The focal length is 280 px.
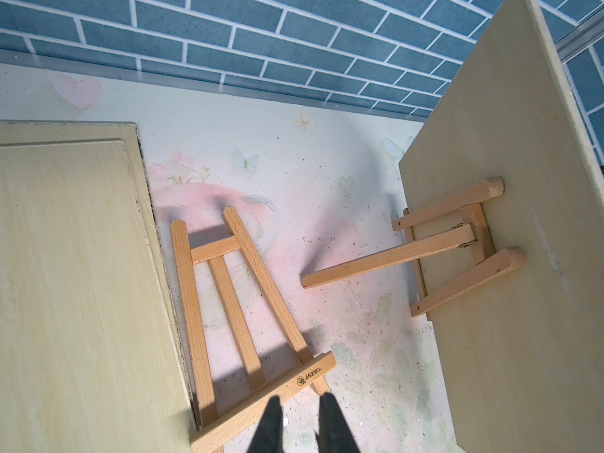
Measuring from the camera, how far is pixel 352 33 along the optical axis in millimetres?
457

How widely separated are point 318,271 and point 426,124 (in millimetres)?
259

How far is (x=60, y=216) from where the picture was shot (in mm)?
317

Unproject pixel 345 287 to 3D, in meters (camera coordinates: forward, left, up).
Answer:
(0.464, -0.072, -0.099)

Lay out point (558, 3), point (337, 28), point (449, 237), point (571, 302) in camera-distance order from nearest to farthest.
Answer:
point (571, 302), point (449, 237), point (337, 28), point (558, 3)

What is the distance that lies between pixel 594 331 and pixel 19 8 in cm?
63.9

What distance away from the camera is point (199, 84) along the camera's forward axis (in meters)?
0.467

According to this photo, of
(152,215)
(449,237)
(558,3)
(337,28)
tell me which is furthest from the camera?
(558,3)

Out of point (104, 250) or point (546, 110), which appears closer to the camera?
point (546, 110)

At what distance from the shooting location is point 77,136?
1.157 feet

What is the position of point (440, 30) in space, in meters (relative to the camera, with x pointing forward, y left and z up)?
(0.492, -0.238, 0.313)

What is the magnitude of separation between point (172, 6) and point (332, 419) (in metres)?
0.458

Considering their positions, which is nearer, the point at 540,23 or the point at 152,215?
the point at 540,23

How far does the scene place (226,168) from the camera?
434 millimetres

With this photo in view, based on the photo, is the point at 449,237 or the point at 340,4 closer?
the point at 449,237

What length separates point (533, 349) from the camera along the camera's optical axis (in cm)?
25.8

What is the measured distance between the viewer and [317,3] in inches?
15.66

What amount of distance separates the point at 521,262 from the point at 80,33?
0.575m

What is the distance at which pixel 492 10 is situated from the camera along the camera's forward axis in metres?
0.479

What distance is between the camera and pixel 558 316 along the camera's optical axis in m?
0.230

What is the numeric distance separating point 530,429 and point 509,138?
0.886ft

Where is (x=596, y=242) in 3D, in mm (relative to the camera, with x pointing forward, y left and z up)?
(197, -211, -11)

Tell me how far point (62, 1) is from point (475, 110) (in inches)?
19.13
